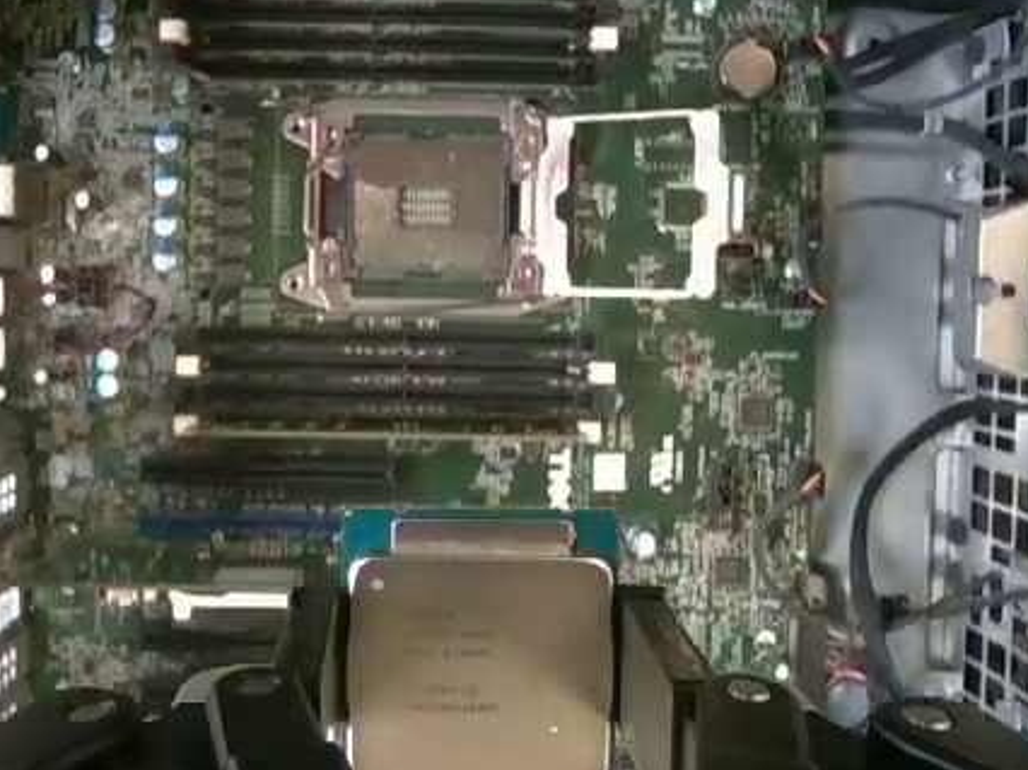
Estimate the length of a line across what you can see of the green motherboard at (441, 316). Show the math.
Physical size ≈ 27.9 cm
Opposite edges: (39, 316), (812, 316)
Apparent size = 812 − 39 = 773 px
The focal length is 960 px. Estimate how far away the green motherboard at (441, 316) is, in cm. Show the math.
Distance from the camera = focal length × physical size ÷ apparent size = 960 × 27.9 ÷ 773 = 34.6 cm
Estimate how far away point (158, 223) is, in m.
0.334
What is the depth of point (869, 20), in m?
0.356
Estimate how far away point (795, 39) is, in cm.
34.1
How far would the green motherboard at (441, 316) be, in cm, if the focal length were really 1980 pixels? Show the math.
Distance from the camera = focal length × physical size ÷ apparent size = 1980 × 27.9 ÷ 773 = 71.5 cm
